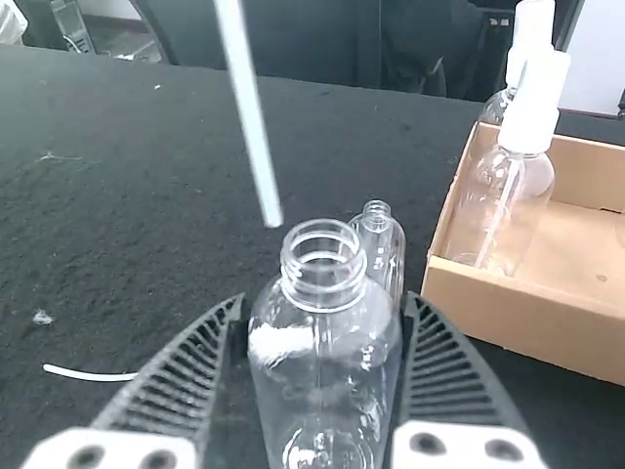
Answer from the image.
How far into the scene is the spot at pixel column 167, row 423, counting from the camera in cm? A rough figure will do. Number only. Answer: 9
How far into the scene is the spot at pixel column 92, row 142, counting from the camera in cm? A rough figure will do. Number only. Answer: 45
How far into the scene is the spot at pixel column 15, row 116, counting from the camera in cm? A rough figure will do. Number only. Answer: 50
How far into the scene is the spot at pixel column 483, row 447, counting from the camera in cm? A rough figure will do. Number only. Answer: 8
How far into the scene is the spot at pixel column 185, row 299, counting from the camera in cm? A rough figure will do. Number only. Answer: 28
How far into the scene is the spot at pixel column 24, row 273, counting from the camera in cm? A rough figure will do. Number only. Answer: 31
